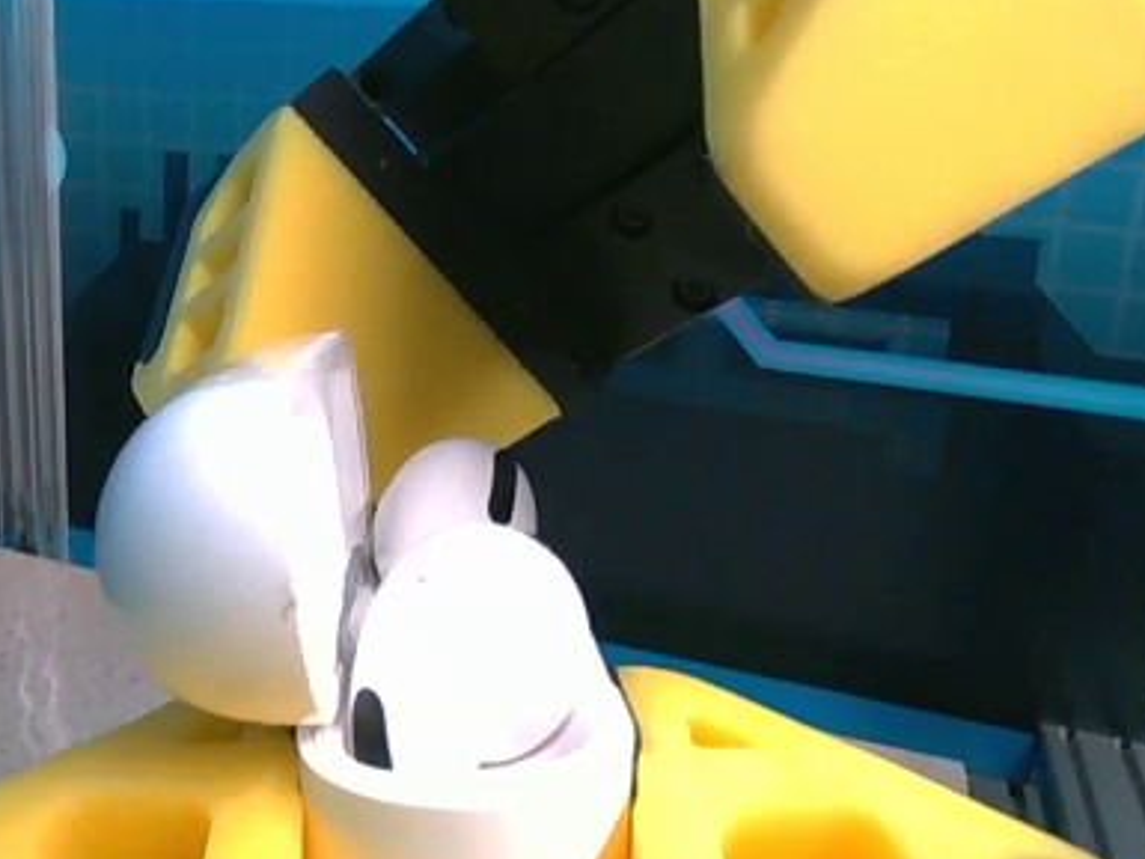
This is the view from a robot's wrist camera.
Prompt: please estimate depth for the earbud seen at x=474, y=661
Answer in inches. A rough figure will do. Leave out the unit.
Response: 3

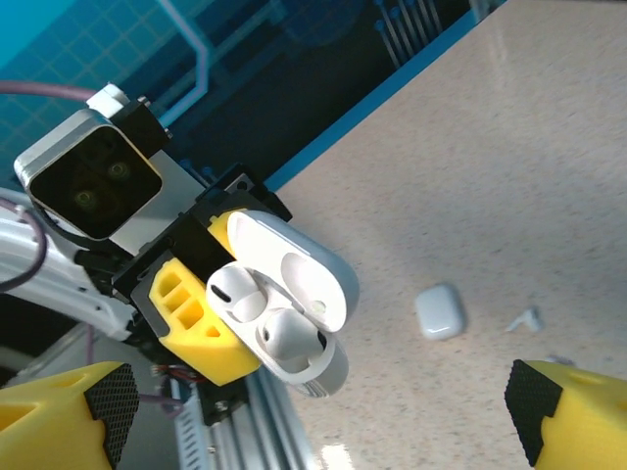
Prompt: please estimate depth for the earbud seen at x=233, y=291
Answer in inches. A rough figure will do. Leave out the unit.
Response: 5

